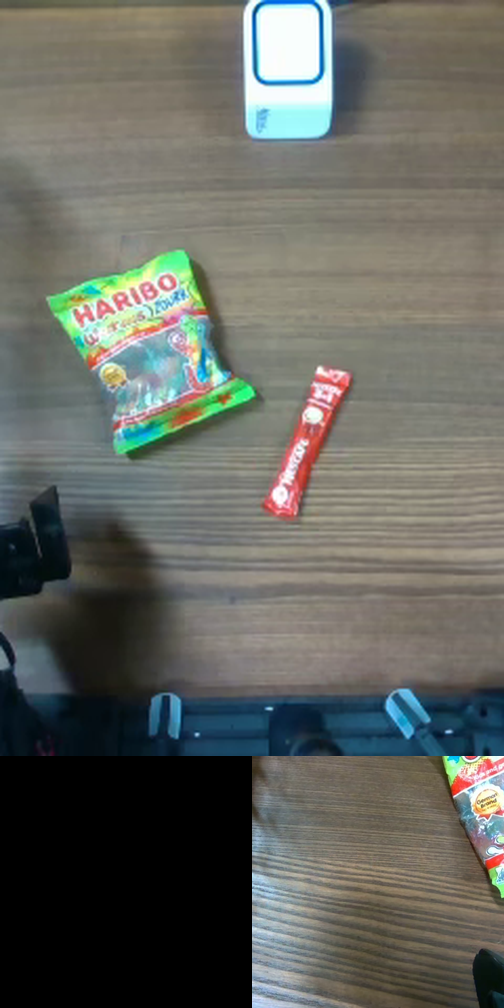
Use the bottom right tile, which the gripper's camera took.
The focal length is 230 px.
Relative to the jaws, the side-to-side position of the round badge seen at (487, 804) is 10.2 centimeters right.
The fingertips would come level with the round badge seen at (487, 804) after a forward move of 11.6 centimeters.
